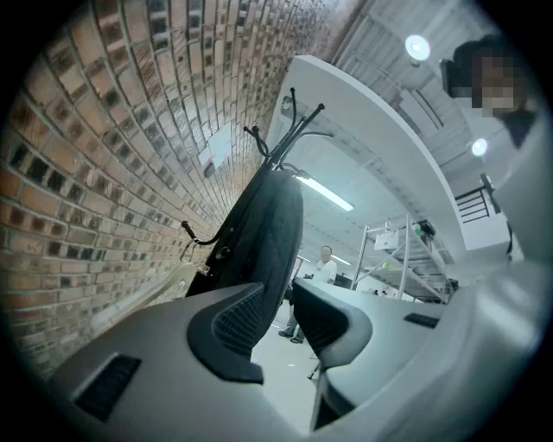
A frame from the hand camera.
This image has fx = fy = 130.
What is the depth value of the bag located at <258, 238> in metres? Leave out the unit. 0.21
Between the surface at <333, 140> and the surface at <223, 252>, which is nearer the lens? surface at <223, 252>
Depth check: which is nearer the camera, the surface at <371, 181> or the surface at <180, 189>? surface at <180, 189>
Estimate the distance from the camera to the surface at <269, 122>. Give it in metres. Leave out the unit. 1.25
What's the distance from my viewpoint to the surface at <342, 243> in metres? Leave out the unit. 4.05
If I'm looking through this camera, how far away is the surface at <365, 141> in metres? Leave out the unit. 1.30
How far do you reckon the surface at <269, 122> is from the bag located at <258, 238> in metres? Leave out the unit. 1.52
